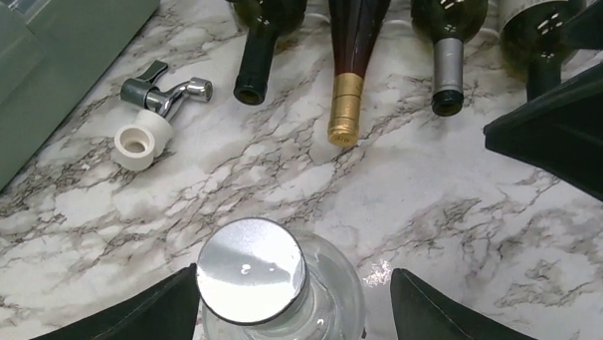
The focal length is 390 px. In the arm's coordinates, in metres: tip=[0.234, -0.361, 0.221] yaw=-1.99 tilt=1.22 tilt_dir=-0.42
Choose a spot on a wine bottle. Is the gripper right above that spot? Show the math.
Wine bottle: pixel (447, 11)
Spot straight below the gripper: (295, 277)
Error right in the picture ≈ 0.136 m
Error up in the picture ≈ 0.287 m
Picture right, in the arm's axes = (cos(yaw), sin(yaw)) = (cos(-1.99), sin(-1.99)) = (-0.407, -0.913)
Picture up, in the arm's axes = (-sin(yaw), cos(yaw)) = (0.913, -0.407)
Move = error right * picture right + error up * picture up = 0.136 * (-0.407, -0.913) + 0.287 * (0.913, -0.407) = (0.207, -0.241) m
Goal = tip + move = (0.234, -0.361) + (0.207, -0.241) = (0.441, -0.602) m
Length of the move = sqrt(0.207^2 + (-0.241)^2) = 0.318 m
Lined up (within 0.02 m)? 0.318 >= 0.02, so no
